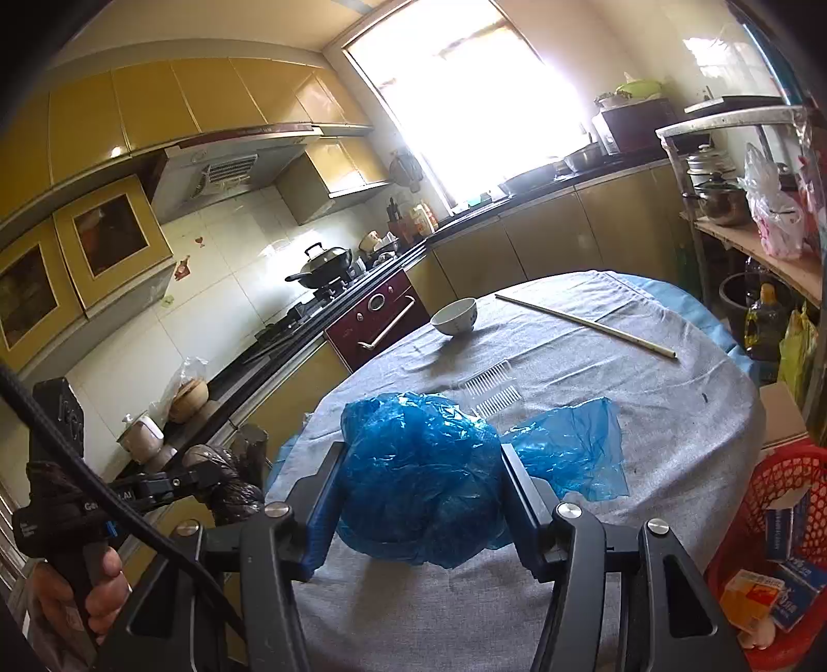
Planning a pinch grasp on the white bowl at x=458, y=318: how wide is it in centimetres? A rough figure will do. 11 centimeters
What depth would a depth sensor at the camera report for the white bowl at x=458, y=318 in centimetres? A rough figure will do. 67 centimeters
